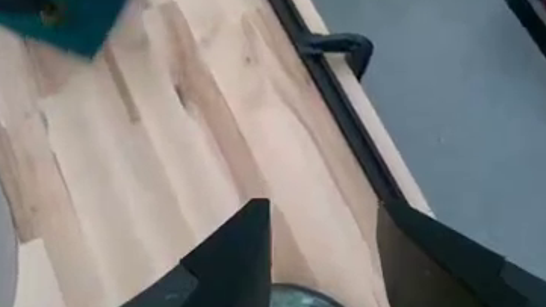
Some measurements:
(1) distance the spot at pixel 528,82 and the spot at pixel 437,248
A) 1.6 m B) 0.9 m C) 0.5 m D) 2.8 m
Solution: A
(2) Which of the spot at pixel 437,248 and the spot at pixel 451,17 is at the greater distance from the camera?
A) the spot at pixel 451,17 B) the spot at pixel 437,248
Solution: A
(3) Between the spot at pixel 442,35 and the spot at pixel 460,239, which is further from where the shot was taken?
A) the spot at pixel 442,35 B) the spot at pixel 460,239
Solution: A
